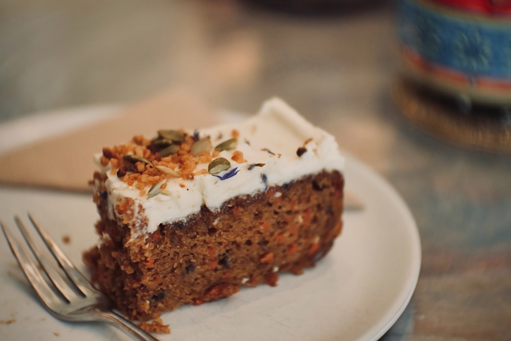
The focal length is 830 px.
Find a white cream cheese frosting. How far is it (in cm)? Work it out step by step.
Location: (247, 180)
Edge pixels: (110, 214), (326, 133)
Size in pixels = √((326 − 110)² + (214 − 133)²) = 231 px
Physical size ≈ 8.7 cm
Distance from the camera = focal length × physical size / size in pixels = 830 × 8.7 / 231 = 31.3 cm
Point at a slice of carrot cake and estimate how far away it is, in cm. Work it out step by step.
Location: (214, 211)
Edge pixels: (84, 258), (343, 162)
Size in pixels = √((343 − 84)² + (258 − 162)²) = 276 px
Physical size ≈ 10.4 cm
Distance from the camera = focal length × physical size / size in pixels = 830 × 10.4 / 276 = 31.3 cm
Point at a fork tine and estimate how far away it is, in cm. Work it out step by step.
Location: (47, 264)
Edge pixels: (14, 217), (71, 299)
Size in pixels = √((71 − 14)² + (299 − 217)²) = 100 px
Physical size ≈ 3.8 cm
Distance from the camera = focal length × physical size / size in pixels = 830 × 3.8 / 100 = 31.5 cm
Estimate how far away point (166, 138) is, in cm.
32.1
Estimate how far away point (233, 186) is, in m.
0.303
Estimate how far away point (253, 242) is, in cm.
31.9
